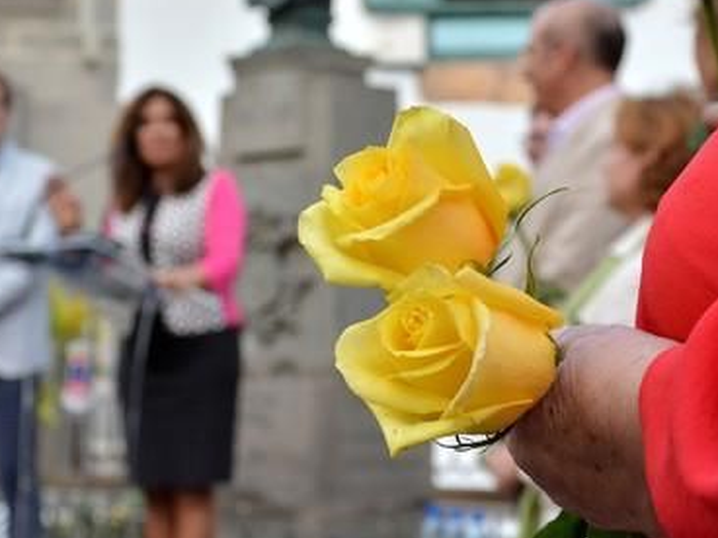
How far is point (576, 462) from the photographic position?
37.1 inches

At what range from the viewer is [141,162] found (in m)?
4.98

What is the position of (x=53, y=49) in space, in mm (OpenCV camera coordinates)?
(-1545, -1111, 9914)

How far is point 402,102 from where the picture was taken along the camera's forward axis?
28.1 ft

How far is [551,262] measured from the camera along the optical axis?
3.62 meters

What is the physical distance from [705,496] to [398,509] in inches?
247

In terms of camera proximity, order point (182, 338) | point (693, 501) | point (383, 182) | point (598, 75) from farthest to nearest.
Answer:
1. point (182, 338)
2. point (598, 75)
3. point (383, 182)
4. point (693, 501)

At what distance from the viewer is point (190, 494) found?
4.79 metres

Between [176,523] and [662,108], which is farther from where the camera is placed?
[176,523]

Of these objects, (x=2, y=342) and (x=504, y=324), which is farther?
(x=2, y=342)

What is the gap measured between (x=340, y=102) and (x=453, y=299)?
6.08m

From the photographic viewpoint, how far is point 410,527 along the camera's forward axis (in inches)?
279

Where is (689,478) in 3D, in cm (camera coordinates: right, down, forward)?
(14, 9, 84)

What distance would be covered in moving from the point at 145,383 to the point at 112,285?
362 mm

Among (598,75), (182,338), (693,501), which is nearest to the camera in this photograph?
(693,501)

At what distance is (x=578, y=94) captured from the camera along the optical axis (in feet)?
12.9

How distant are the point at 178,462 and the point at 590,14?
1.58 meters

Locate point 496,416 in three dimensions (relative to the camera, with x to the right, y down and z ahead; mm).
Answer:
(65, 69, 930)

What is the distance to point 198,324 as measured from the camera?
4.80 metres

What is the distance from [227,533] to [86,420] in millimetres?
3456

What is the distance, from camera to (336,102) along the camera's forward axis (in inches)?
275

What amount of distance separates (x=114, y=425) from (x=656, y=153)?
775cm

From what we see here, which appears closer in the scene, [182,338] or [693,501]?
[693,501]
